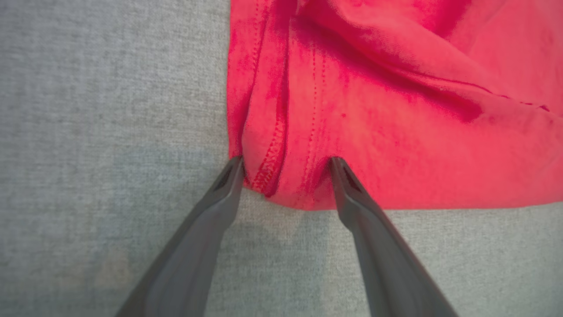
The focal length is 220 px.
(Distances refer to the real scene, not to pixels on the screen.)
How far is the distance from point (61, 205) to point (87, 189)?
0.035 feet

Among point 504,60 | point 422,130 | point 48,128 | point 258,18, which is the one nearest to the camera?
point 48,128

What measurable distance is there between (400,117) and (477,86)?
0.045 m

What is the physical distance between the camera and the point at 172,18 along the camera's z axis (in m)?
0.089

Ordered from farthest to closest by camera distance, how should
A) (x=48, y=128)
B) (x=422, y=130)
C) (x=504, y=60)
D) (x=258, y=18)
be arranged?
(x=504, y=60) > (x=422, y=130) > (x=258, y=18) > (x=48, y=128)

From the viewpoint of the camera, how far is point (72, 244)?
0.251ft

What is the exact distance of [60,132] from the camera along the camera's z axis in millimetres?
76

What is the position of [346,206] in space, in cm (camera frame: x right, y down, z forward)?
(2.4, 2.0, 7.9)

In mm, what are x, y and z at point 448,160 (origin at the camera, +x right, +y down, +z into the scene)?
(99, 5, 125)

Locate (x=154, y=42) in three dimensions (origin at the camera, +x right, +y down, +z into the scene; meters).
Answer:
(-0.052, -0.045, 0.087)

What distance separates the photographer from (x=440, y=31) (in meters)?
0.129

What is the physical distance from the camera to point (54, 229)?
7.5cm

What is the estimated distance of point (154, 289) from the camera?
52mm

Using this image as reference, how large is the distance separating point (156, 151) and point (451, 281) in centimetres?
18.4

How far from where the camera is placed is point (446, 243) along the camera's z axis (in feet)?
0.420

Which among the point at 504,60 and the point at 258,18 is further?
the point at 504,60

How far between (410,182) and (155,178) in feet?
0.417

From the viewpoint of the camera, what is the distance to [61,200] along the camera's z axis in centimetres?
7.6

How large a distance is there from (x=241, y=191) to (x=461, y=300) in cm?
16.5

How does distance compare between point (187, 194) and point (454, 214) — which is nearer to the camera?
point (187, 194)

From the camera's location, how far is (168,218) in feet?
0.282

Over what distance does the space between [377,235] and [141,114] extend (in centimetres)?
9.6
